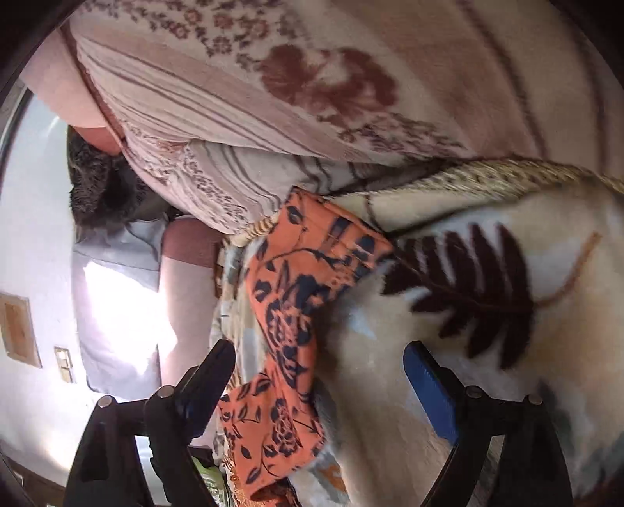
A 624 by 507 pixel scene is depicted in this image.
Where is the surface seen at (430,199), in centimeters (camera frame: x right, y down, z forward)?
(5.9, -3.8, 11.1)

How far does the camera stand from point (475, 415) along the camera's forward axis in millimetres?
55

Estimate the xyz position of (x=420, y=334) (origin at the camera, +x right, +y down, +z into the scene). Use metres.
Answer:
(0.055, 0.033, 0.116)

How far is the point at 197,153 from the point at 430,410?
0.945 ft

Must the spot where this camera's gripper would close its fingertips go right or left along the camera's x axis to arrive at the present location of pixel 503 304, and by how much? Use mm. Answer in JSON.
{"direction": "right", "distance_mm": 84}

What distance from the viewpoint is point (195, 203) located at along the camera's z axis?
0.312 meters

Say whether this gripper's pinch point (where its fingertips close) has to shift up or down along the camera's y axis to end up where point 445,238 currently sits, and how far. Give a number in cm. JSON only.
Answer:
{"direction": "up", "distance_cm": 5.3}

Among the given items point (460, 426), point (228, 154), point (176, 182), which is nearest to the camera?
point (460, 426)

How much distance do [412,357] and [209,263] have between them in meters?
0.475

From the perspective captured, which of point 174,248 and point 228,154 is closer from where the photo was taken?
point 228,154

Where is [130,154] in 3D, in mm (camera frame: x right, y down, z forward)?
(-339, -213, 297)

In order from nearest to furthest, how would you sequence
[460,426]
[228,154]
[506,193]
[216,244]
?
[460,426] < [506,193] < [228,154] < [216,244]

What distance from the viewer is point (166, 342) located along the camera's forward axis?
0.529 metres

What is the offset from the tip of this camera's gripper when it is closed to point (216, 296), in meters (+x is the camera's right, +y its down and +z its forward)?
(-0.221, 0.018, 0.363)

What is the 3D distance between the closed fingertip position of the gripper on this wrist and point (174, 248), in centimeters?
50.6

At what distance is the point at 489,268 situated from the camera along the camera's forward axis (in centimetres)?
9.0

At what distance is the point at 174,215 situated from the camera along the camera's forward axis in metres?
0.535

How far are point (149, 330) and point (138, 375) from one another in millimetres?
183

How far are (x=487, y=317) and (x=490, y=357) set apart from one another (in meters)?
0.020

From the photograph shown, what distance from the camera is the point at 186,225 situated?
487 mm

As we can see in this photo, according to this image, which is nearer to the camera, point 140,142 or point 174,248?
point 140,142

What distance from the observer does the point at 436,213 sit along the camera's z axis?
0.373ft

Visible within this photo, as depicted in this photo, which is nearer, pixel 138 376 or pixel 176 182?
pixel 176 182

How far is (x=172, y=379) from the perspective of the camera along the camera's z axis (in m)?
0.532

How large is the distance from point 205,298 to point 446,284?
0.494 m

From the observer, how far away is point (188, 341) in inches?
19.70

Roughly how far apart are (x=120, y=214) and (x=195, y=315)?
1.246ft
